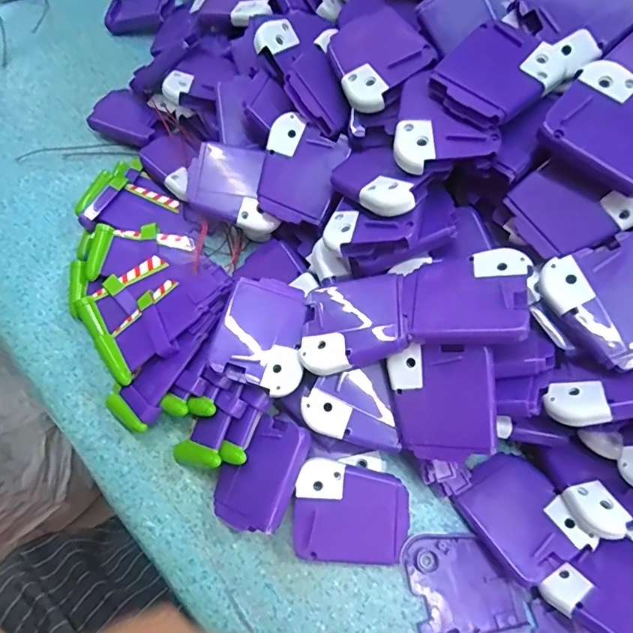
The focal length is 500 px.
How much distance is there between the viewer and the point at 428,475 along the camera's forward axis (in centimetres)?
27.4

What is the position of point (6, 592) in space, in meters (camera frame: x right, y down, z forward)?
(-0.205, 0.182, 0.334)

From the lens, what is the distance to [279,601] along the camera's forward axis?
0.890 feet

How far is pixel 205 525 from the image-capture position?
28.7 cm

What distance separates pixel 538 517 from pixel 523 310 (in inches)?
4.45

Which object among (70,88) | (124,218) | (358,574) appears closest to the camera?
(358,574)

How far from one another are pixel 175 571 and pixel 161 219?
221 millimetres

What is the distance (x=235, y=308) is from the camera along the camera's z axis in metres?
0.285

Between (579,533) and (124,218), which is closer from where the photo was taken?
(579,533)

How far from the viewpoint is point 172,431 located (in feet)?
1.007

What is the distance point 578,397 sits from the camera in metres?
0.244

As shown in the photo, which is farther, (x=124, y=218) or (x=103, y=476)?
(x=124, y=218)

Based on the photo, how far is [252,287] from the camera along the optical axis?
29.0cm

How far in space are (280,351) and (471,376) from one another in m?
0.102

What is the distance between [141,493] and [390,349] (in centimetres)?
16.7

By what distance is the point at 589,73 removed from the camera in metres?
0.243

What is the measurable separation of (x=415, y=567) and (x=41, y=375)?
0.834 feet

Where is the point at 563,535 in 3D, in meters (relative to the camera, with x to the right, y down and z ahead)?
(0.126, 0.112, 0.258)

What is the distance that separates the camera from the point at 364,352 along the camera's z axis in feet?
0.852

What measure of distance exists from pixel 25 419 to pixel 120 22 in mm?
525

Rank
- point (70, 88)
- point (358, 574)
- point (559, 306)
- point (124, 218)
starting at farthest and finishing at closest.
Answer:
point (70, 88) > point (124, 218) > point (358, 574) > point (559, 306)

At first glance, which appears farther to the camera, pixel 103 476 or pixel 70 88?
pixel 70 88

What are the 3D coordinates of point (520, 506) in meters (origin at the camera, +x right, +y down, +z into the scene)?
(0.109, 0.102, 0.270)
